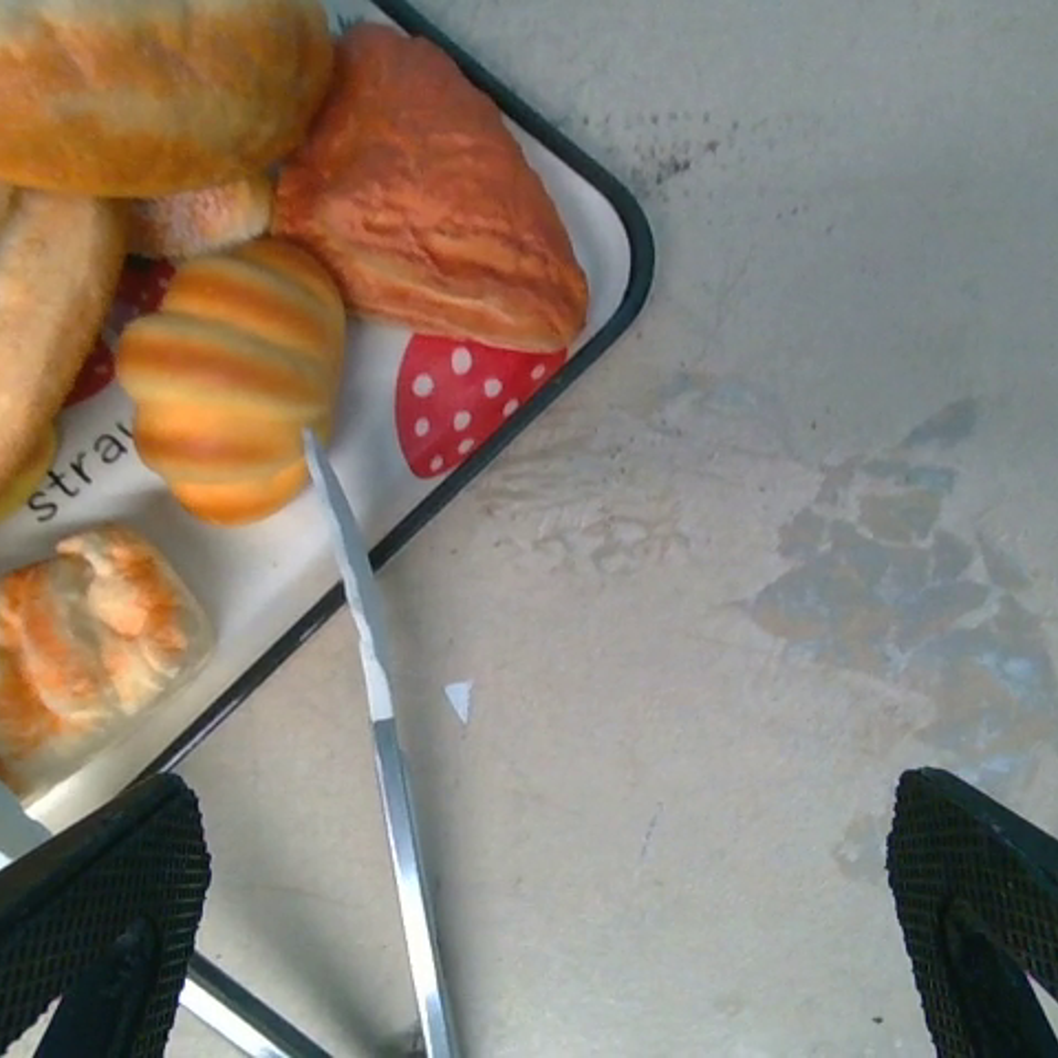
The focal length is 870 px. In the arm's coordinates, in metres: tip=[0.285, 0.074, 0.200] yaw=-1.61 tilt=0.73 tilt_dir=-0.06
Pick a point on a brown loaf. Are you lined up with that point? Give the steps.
Brown loaf: at (232, 364)
Spot straight below the gripper: (542, 767)
Gap right in the picture ≈ -0.092 m
Gap up in the picture ≈ 0.118 m
Picture right, in the arm's axes = (cos(yaw), sin(yaw)) = (cos(-1.61), sin(-1.61)) = (-0.039, -0.999)
Picture up, in the arm's axes = (-sin(yaw), cos(yaw)) = (0.999, -0.039)
Move = gap right * picture right + gap up * picture up = -0.092 * (-0.039, -0.999) + 0.118 * (0.999, -0.039) = (0.121, 0.087) m
New position = tip + move = (0.285, 0.074) + (0.121, 0.087) = (0.406, 0.161) m
Length of the move = sqrt(0.121^2 + 0.087^2) = 0.149 m
Lined up (within 0.02 m)? 0.149 >= 0.02, so no
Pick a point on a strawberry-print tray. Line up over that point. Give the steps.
Strawberry-print tray: at (433, 406)
Spot straight below the gripper: (542, 767)
Gap right in the picture ≈ -0.038 m
Gap up in the picture ≈ 0.126 m
Picture right, in the arm's axes = (cos(yaw), sin(yaw)) = (cos(-1.61), sin(-1.61)) = (-0.039, -0.999)
Picture up, in the arm's axes = (-sin(yaw), cos(yaw)) = (0.999, -0.039)
Move = gap right * picture right + gap up * picture up = -0.038 * (-0.039, -0.999) + 0.126 * (0.999, -0.039) = (0.127, 0.033) m
New position = tip + move = (0.285, 0.074) + (0.127, 0.033) = (0.412, 0.107) m
Length of the move = sqrt(0.127^2 + 0.033^2) = 0.131 m
Lined up to begin with (within 0.02 m)? 0.131 >= 0.02, so no
